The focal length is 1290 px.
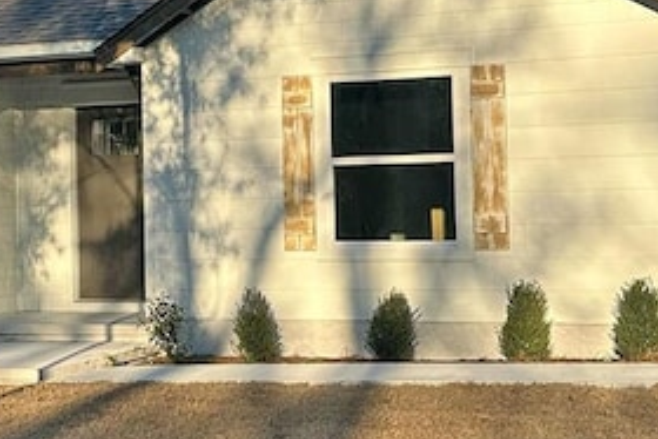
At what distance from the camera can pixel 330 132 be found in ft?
38.8

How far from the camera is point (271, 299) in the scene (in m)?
12.0

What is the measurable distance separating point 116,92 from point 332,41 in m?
3.13

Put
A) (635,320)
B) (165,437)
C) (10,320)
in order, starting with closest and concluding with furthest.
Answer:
(165,437), (635,320), (10,320)

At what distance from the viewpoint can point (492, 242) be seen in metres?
11.4

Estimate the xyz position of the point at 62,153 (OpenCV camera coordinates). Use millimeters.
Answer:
(-2962, -729, 14081)

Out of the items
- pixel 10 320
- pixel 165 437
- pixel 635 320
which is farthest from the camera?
pixel 10 320

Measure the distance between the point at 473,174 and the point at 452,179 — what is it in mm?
223

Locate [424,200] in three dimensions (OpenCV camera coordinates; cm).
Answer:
(84, -17, 1166)

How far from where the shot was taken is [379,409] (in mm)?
9159

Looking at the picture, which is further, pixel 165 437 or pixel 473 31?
pixel 473 31

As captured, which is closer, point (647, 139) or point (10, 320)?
point (647, 139)

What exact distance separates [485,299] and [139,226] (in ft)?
13.9

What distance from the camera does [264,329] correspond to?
11.7m

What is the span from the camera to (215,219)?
12074mm

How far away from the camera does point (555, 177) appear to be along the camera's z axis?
11.3m

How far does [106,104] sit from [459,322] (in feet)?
15.7

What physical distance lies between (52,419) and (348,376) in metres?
2.64

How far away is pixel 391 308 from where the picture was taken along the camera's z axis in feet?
37.6

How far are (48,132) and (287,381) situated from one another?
513 centimetres

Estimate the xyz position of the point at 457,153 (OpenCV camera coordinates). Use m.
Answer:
(1.12, -0.58, 11.50)

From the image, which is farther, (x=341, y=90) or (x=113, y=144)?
(x=113, y=144)

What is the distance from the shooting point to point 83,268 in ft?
46.5
